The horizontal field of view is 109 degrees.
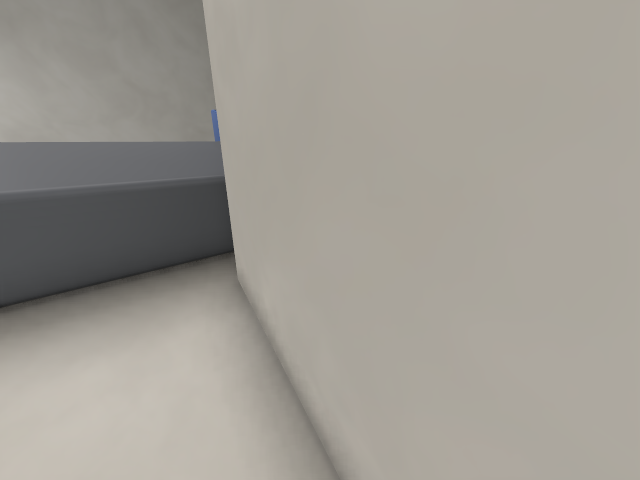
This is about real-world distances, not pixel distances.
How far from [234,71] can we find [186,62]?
132.87 inches

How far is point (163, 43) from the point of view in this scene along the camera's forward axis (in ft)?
7.806

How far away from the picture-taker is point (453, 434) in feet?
0.179

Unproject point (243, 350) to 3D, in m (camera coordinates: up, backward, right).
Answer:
(-0.089, -0.185, -0.061)

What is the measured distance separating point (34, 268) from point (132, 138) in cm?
325.5

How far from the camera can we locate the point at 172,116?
2692mm

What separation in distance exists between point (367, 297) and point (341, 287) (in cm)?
1.3

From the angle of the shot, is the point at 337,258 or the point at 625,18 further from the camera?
the point at 337,258

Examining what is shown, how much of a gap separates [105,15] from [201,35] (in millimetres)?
800

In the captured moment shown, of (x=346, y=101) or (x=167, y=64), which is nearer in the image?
(x=346, y=101)

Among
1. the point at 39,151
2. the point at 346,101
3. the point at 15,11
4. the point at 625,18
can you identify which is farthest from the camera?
the point at 15,11

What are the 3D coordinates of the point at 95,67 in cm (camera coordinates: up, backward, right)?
(165.4, -220.9, -215.3)

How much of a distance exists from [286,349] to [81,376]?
143mm

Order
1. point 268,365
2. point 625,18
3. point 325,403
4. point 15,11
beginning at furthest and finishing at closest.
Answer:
point 15,11 → point 268,365 → point 325,403 → point 625,18

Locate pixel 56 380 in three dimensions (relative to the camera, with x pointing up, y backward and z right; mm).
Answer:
(-95, -156, -178)

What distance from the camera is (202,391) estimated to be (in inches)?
6.20

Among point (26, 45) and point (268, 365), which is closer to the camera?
point (268, 365)

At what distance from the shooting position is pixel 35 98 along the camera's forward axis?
2.103 metres

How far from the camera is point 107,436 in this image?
13.3 cm

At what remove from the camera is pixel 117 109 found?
2.421 m

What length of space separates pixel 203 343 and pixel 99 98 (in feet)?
11.031

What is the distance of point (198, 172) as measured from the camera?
247 mm

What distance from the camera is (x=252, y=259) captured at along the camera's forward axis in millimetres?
179
